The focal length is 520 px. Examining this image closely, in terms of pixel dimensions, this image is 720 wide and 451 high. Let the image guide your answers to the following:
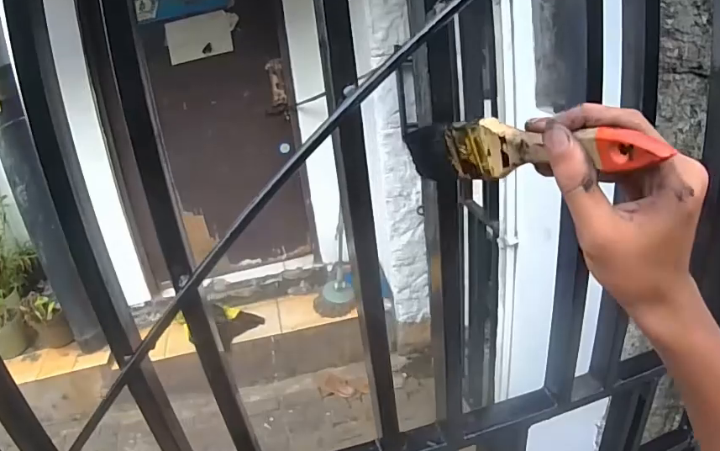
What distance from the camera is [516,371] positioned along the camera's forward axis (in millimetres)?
1171

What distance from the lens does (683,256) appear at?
0.740ft

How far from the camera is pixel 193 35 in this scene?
7.977 feet

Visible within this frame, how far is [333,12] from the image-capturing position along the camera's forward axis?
7.053 ft

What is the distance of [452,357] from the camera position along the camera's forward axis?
0.443 m

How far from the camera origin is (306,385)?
8.400ft

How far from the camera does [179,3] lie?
7.603ft
